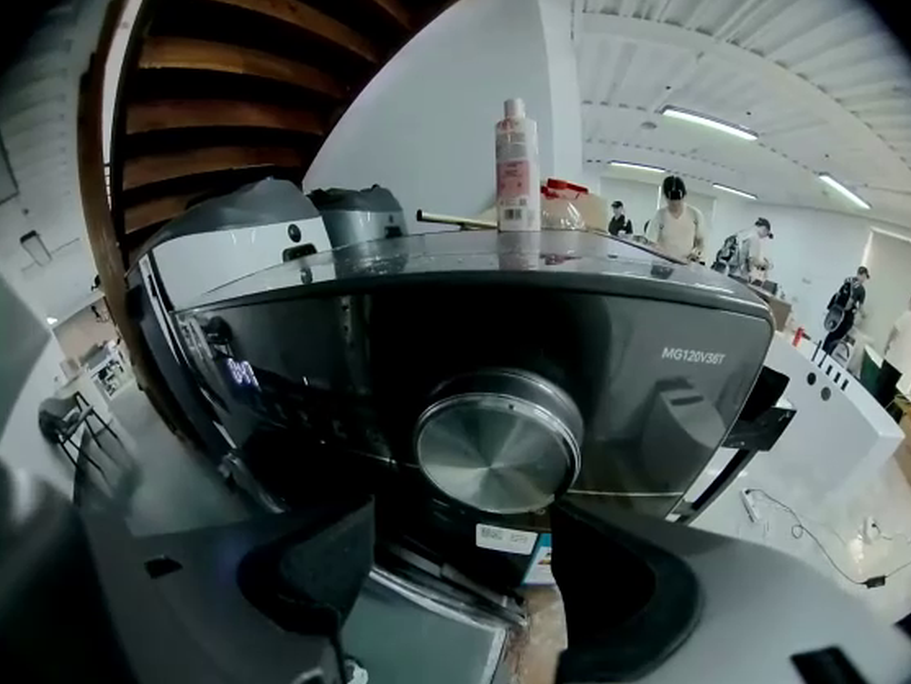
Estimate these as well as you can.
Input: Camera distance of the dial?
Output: roughly 0.081 m
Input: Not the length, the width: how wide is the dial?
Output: roughly 0.057 m
